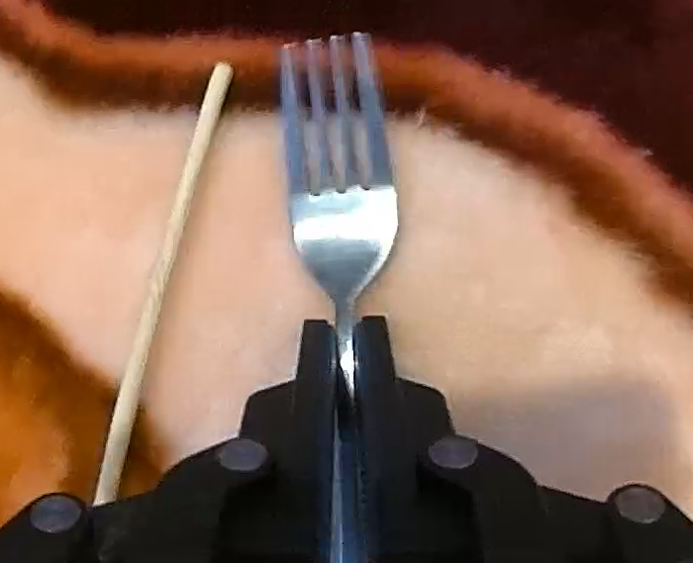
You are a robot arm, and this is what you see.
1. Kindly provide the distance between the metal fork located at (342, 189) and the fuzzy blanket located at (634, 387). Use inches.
approximately 3.1 inches
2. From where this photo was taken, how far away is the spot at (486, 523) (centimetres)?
approximately 7.1 centimetres
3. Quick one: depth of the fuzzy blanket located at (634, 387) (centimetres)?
approximately 11.9 centimetres
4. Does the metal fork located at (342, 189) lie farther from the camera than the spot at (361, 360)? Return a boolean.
true
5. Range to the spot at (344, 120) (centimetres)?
approximately 13.6 centimetres
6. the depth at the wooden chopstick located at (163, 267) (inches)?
approximately 5.4 inches
